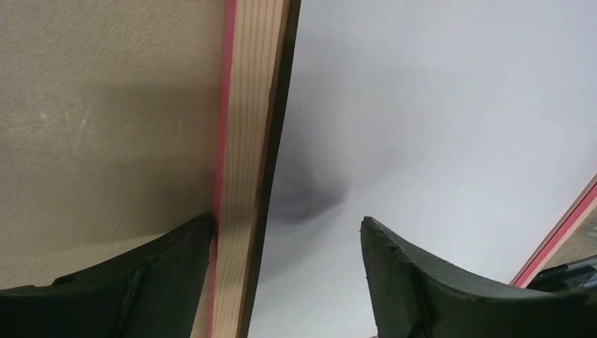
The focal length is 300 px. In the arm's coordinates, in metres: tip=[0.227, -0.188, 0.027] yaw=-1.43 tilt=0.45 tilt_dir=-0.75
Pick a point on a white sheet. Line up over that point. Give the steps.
White sheet: pixel (440, 135)
Spot straight below the gripper: (280, 208)
Error right in the picture: about 0.096 m
Error up in the picture: about 0.027 m
Picture right, in the arm's axes = (cos(yaw), sin(yaw)) = (cos(-1.43), sin(-1.43)) = (0.140, -0.990)
Picture up, in the arm's axes = (-sin(yaw), cos(yaw)) = (0.990, 0.140)
Move = error right * picture right + error up * picture up = 0.096 * (0.140, -0.990) + 0.027 * (0.990, 0.140) = (0.040, -0.091) m
New position = tip + move = (0.227, -0.188) + (0.040, -0.091) = (0.267, -0.279) m
Length of the move = sqrt(0.040^2 + (-0.091)^2) = 0.099 m
Already lined up (within 0.02 m)? 0.099 >= 0.02, so no
